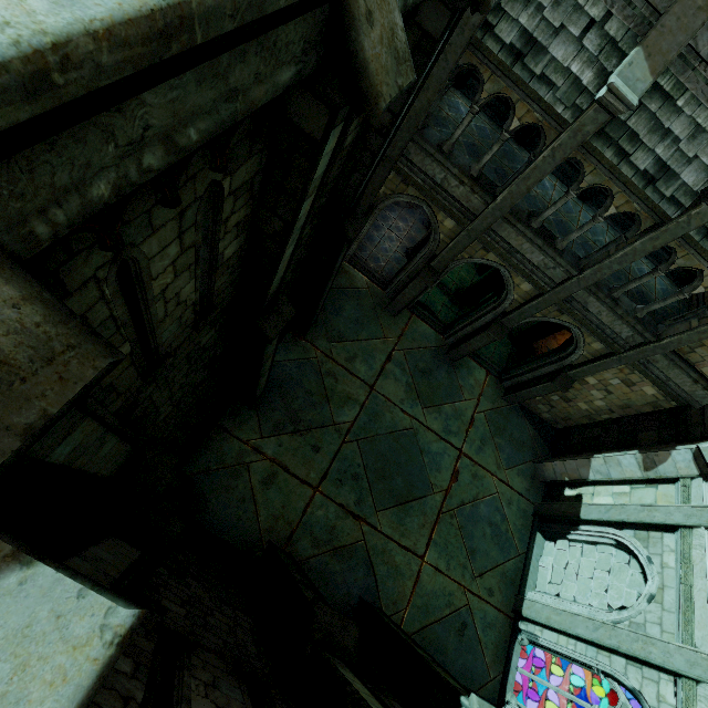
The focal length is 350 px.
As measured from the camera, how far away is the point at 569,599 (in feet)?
37.7

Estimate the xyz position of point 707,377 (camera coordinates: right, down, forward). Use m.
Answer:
(10.76, 0.72, 10.78)

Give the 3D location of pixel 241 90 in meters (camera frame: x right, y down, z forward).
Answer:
(-0.67, -1.58, 2.12)

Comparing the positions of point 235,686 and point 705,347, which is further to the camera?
point 705,347

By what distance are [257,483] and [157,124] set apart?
33.2 ft

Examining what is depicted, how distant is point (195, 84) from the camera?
5.79ft

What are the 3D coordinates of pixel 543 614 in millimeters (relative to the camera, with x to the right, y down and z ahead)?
(5992, 8228, 11180)

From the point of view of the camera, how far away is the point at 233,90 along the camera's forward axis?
2.06m

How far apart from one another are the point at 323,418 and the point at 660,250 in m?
14.6

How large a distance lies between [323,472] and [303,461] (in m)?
0.74

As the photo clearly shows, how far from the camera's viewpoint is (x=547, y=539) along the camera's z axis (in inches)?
531

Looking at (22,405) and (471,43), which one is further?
(471,43)

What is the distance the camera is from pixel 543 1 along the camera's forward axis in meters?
6.95

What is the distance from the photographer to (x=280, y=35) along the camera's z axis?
212cm

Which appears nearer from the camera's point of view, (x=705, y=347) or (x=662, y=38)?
(x=662, y=38)

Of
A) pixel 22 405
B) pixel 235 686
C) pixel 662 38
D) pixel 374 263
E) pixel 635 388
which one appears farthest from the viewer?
pixel 374 263

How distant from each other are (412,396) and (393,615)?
694 cm

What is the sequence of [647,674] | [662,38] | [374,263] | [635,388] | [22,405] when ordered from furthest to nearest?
[374,263]
[635,388]
[647,674]
[662,38]
[22,405]

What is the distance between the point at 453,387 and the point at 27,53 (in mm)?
14567

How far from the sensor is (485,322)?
1325 centimetres

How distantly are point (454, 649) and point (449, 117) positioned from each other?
676 inches

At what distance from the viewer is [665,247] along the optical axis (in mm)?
13633

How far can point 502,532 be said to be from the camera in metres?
13.0
